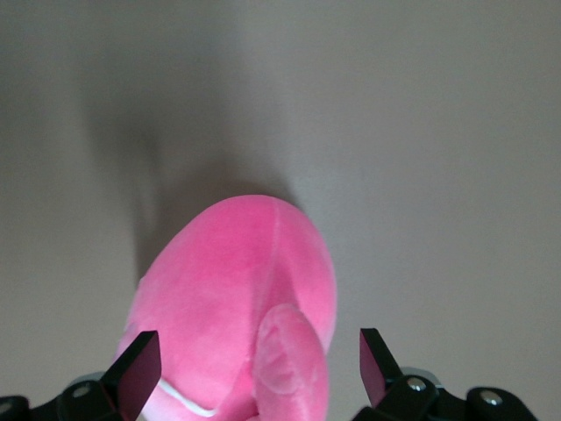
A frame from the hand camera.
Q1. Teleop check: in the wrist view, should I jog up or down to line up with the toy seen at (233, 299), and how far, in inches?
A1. I'd say 0.4 inches up.

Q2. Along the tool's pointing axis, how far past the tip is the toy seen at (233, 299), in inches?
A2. 0.7 inches along the approach axis.

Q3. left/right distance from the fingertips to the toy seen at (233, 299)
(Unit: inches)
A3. 0.6 inches to the left.

